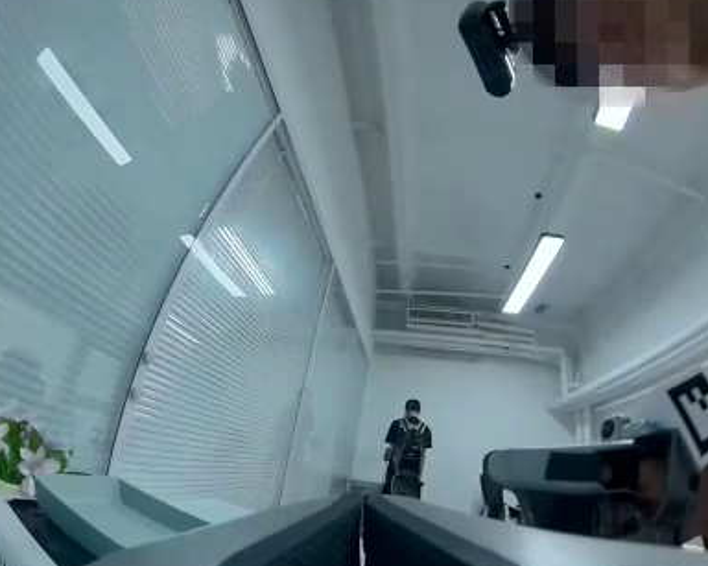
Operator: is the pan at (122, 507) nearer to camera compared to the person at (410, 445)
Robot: yes
